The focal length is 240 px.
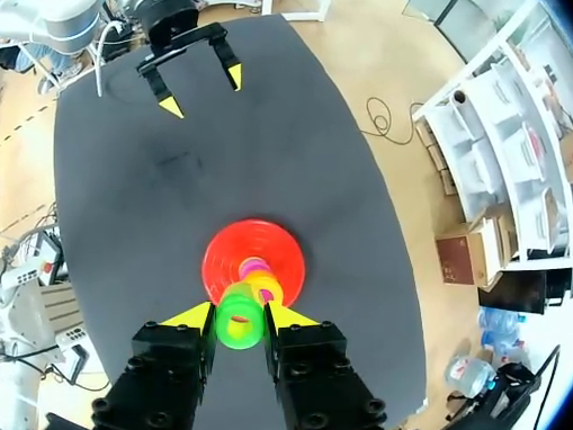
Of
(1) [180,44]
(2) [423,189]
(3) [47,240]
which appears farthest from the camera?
(2) [423,189]

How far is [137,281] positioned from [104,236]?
11.2 cm

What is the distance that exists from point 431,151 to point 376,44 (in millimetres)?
1051

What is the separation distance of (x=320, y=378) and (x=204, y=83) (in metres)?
0.529

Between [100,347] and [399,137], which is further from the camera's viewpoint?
[399,137]

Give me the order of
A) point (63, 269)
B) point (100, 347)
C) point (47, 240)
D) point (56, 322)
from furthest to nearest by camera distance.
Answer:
point (63, 269)
point (47, 240)
point (56, 322)
point (100, 347)

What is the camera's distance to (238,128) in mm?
429

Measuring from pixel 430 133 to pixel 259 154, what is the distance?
1527mm

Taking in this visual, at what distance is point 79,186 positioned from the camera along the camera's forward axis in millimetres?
351

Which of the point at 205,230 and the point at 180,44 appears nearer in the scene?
the point at 180,44

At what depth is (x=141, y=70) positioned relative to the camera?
9.18 inches

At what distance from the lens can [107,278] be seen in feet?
1.115

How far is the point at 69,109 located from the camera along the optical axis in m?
0.363

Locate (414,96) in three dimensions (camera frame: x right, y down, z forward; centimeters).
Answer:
(105.0, -91.8, 151.1)

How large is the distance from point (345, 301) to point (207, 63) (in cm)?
57.9

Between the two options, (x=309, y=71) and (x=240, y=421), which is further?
(x=309, y=71)

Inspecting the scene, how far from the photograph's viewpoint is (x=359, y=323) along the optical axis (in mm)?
416

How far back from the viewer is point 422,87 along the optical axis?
1556 millimetres

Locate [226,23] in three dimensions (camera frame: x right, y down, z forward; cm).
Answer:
(-13.3, -52.1, 47.2)

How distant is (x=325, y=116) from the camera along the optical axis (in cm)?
46.6

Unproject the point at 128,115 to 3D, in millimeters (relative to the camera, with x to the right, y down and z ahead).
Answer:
(-325, -218, 392)

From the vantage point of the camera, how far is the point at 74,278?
12.67 inches

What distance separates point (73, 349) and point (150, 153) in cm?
93.5
